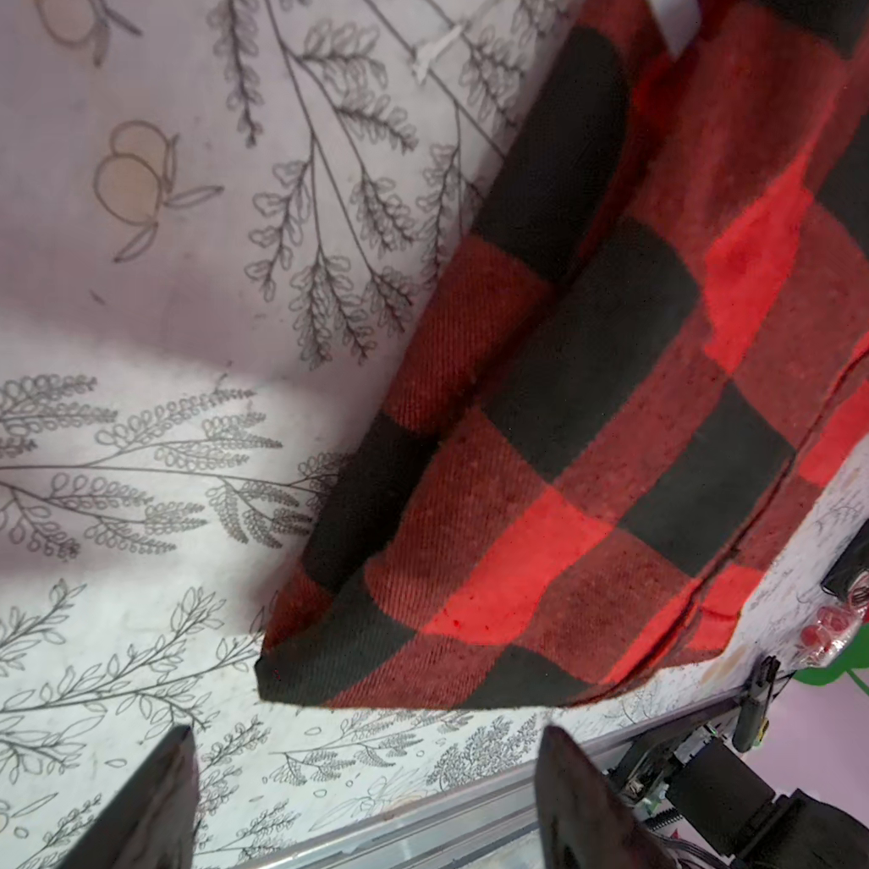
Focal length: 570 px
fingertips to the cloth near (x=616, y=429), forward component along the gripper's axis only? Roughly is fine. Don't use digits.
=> thirty-one millimetres
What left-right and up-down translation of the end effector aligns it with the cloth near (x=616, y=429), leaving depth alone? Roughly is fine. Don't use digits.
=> right: forty-six millimetres, up: thirty-nine millimetres
